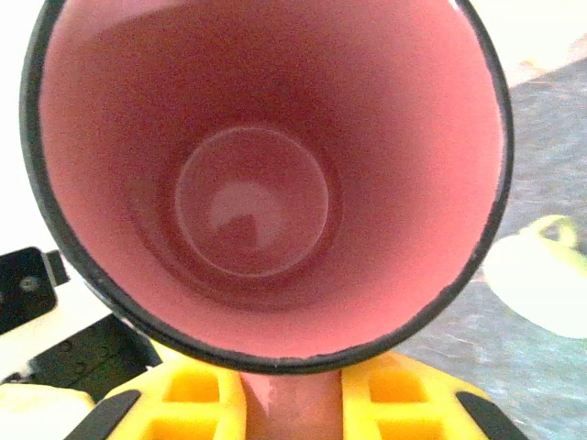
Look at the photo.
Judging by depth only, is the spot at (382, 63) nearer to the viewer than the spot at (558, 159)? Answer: yep
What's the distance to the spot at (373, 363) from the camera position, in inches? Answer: 3 inches, roughly.
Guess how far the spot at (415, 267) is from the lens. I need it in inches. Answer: It's about 3 inches away.
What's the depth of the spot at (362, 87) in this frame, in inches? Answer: It's roughly 4 inches from the lens.
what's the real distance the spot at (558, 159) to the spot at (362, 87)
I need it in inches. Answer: The distance is about 18 inches.
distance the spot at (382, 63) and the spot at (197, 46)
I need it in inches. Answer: Looks like 2 inches.
